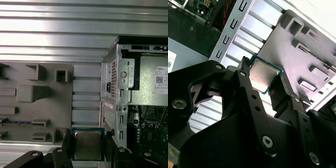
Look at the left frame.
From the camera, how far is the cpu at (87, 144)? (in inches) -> The camera is 5.9 in from the cpu at (87, 144).
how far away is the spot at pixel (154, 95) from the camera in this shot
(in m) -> Maybe 0.215 m.
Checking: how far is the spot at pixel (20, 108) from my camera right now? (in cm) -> 35.9 cm or so.
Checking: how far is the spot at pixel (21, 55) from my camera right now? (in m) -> It's about 0.371 m away.
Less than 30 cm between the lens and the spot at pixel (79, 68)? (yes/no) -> No
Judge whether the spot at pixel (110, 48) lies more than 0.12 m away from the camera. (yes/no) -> Yes
